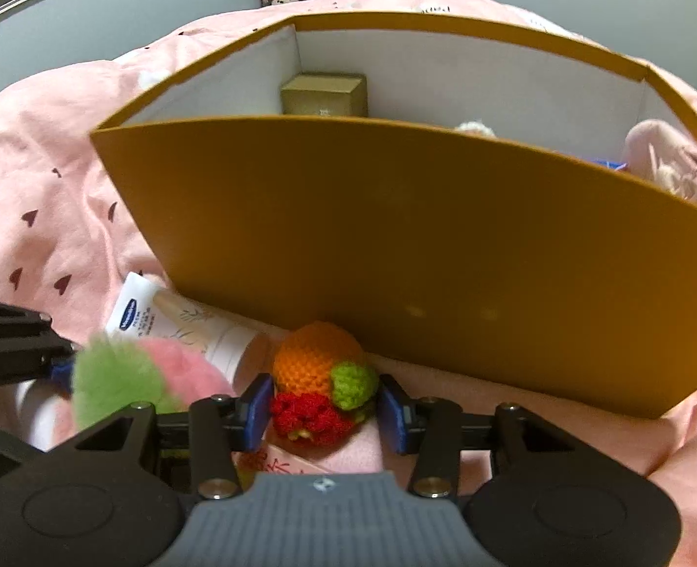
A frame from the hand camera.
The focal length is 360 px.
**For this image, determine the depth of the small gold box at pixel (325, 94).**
Looks like 259 mm.

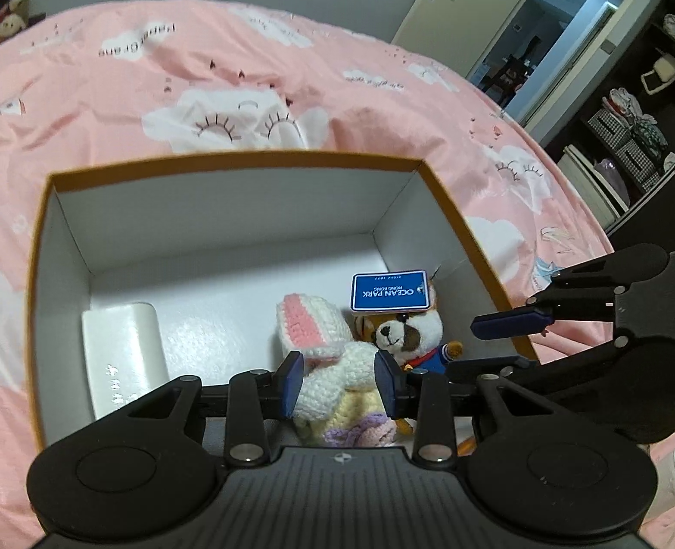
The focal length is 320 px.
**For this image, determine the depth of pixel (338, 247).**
Looks like 331 mm.

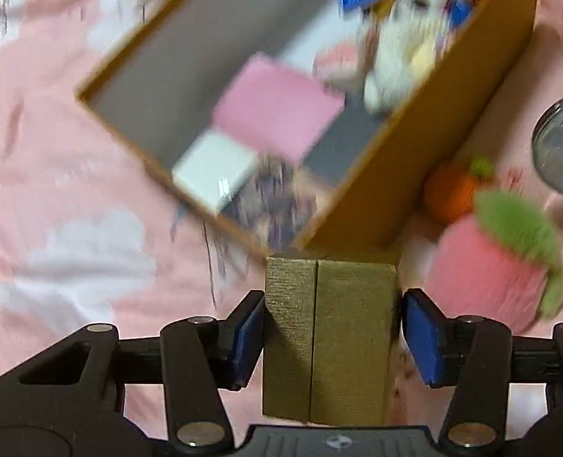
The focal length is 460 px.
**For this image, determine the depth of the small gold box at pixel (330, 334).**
Looks like 122 mm.

